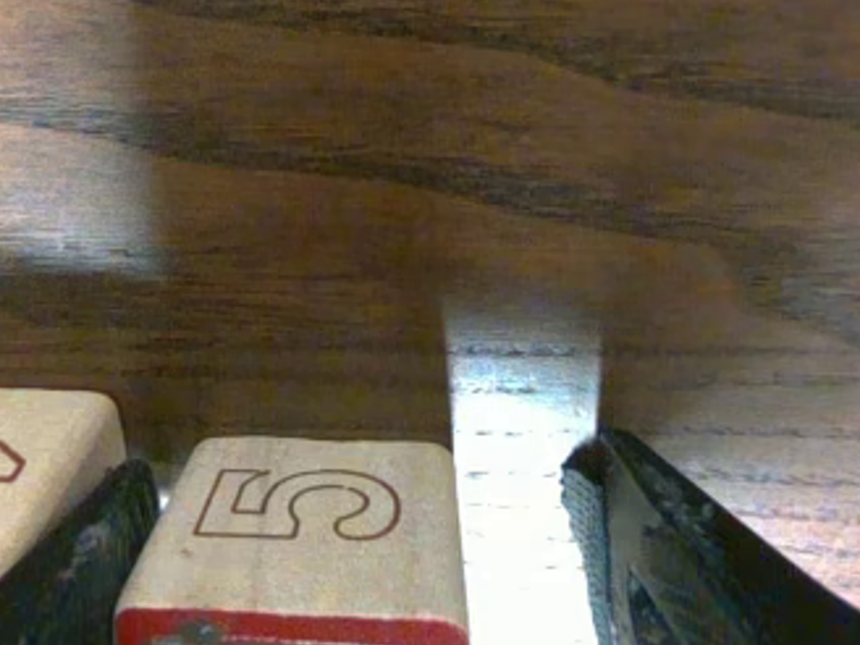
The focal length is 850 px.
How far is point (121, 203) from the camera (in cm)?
9.0
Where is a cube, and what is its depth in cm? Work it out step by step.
Pixel: (294, 583)
Edge pixels: (140, 562), (460, 562)
Apparent span = 460 − 140 = 320 px
Physical span ≈ 2.9 cm
Depth = focal length × physical span / apparent span = 850 × 2.9 / 320 = 7.7 cm
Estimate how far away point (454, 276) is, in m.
0.090
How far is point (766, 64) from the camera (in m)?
0.080
